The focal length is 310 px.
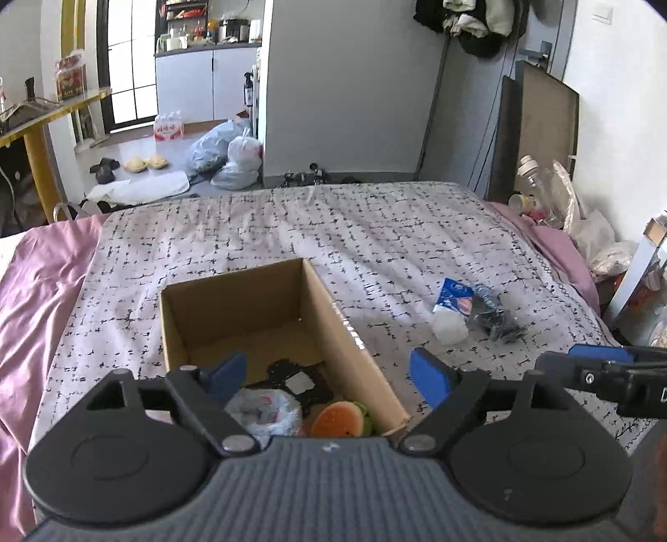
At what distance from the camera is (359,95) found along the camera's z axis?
4.492ft

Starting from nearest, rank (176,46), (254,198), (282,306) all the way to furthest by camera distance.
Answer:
(282,306), (254,198), (176,46)

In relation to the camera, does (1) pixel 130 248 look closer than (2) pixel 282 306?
No

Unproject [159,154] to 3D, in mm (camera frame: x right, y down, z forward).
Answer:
(-1199, -877, 1831)

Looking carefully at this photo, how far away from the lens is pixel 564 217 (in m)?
0.70

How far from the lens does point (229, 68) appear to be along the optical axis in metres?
1.96

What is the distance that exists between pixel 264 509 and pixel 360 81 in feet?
5.39

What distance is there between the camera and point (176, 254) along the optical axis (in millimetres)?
469

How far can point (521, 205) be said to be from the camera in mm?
748

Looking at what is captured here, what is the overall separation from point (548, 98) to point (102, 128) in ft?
11.15

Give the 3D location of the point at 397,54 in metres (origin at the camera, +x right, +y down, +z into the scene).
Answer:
(0.344, -1.134, 1.243)

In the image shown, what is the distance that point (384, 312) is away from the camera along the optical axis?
41.5 centimetres

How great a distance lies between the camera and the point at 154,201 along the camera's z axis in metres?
1.38

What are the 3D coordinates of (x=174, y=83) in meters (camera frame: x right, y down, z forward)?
(-1.247, -1.569, 1.901)

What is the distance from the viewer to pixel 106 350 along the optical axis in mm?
314

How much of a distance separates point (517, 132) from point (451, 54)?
950 mm

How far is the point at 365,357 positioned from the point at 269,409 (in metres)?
0.09

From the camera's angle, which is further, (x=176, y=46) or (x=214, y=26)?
(x=214, y=26)

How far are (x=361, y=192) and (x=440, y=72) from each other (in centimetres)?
128.2

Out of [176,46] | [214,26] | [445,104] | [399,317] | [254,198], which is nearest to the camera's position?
[399,317]

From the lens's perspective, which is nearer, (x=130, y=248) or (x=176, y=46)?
(x=130, y=248)

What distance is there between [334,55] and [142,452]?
1.58 meters

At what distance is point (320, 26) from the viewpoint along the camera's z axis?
1070 millimetres
